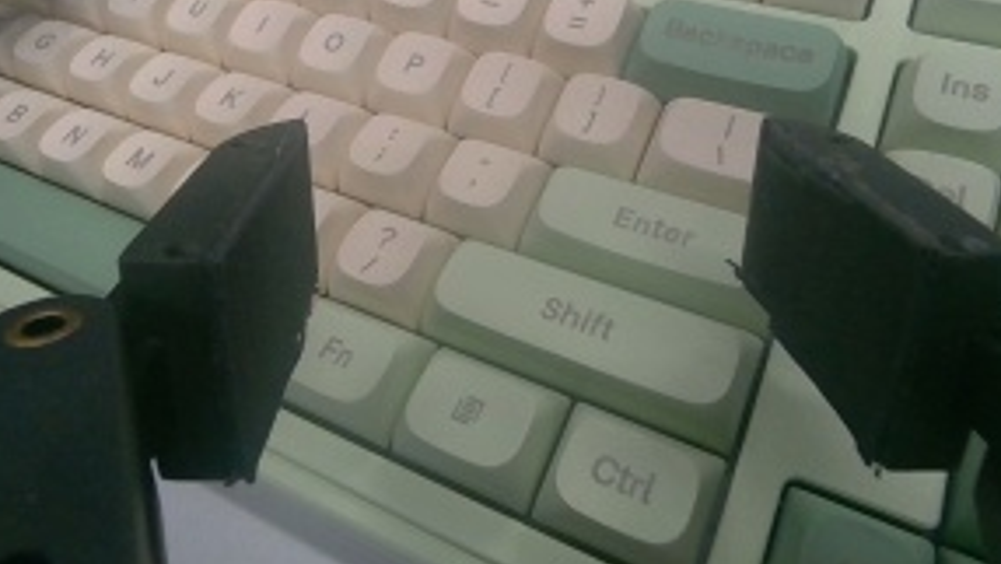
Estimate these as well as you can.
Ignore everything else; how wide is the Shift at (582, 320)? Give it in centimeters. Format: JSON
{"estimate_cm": 1.6}
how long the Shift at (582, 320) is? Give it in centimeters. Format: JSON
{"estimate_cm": 4.8}
